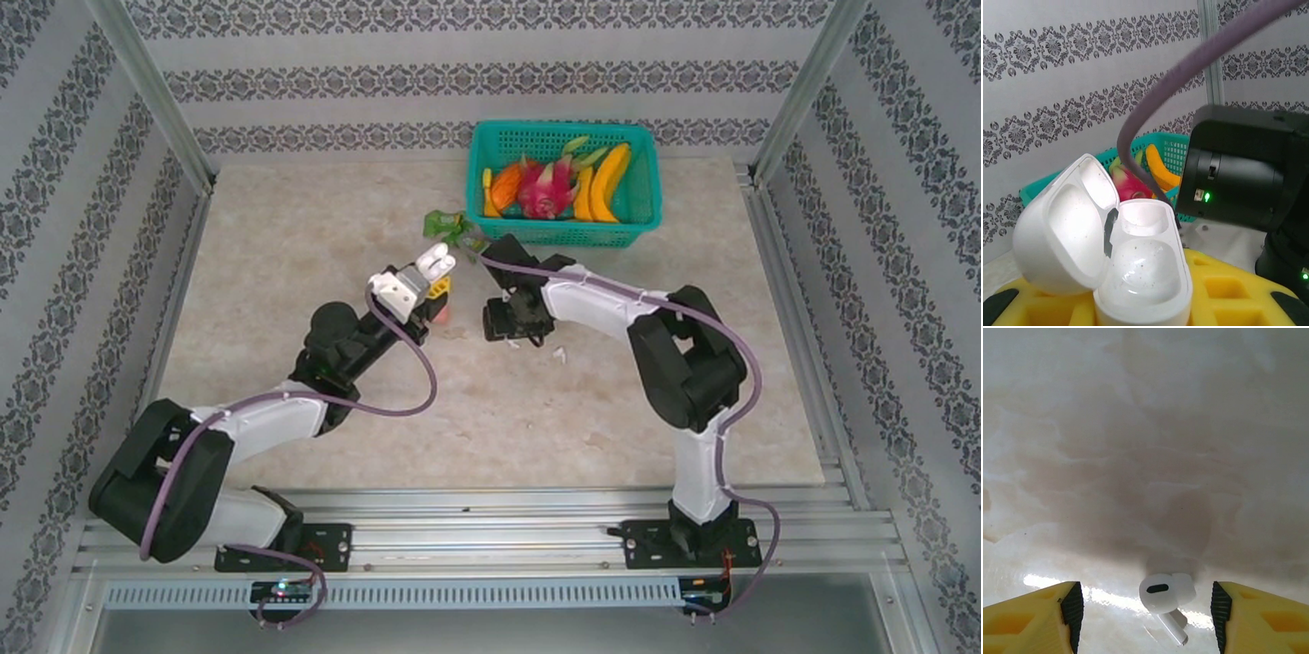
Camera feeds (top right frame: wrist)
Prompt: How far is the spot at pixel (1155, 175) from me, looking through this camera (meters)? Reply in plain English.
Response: The distance from the camera to the spot at pixel (1155, 175) is 0.537 m.

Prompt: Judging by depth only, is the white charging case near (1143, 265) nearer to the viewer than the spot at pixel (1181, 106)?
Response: yes

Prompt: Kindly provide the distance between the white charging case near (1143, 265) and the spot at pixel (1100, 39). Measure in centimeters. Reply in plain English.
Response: The segment joining the white charging case near (1143, 265) and the spot at pixel (1100, 39) has a length of 58.1 cm.

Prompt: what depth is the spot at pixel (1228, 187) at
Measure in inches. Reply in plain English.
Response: From the lens, the spot at pixel (1228, 187) is about 5.6 in away.

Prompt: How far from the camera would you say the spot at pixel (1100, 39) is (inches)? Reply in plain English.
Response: The range from the camera to the spot at pixel (1100, 39) is 22.1 in.

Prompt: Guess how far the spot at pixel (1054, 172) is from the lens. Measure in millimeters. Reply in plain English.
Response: The camera sees the spot at pixel (1054, 172) at a depth of 543 mm.

